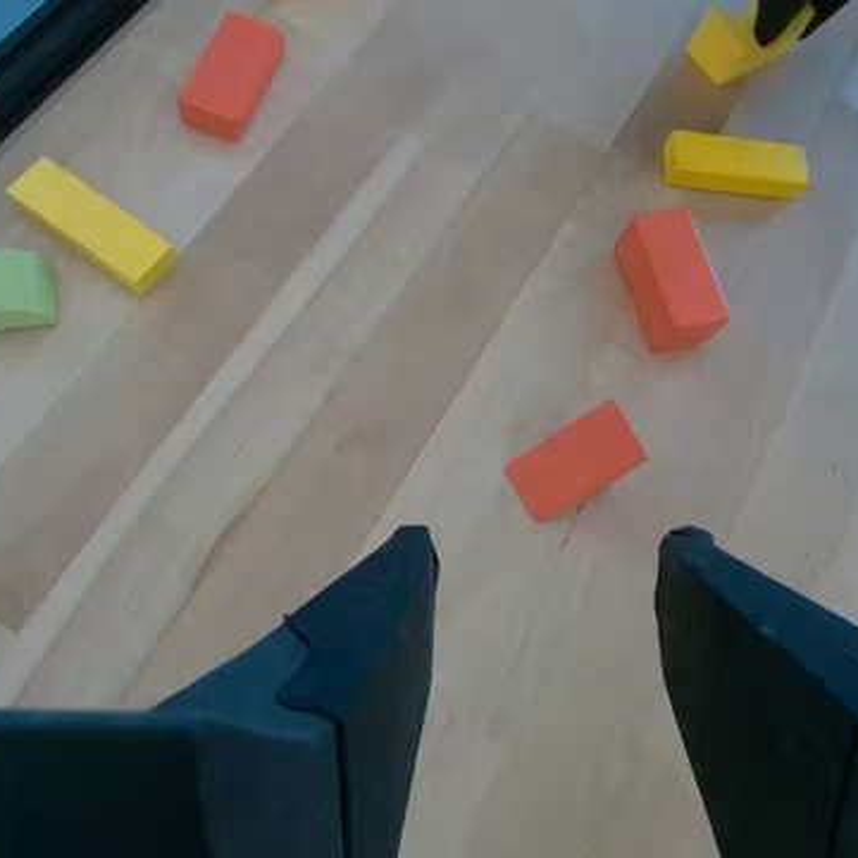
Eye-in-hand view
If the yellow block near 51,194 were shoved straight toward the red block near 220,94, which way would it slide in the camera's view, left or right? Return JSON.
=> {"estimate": "right"}
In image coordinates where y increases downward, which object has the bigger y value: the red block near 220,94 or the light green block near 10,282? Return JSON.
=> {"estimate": "the light green block"}
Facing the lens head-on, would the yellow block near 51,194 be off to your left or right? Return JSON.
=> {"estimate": "right"}
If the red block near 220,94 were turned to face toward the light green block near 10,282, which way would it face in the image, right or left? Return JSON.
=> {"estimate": "left"}
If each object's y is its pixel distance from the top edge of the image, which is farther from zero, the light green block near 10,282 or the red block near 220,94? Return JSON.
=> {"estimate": "the light green block"}
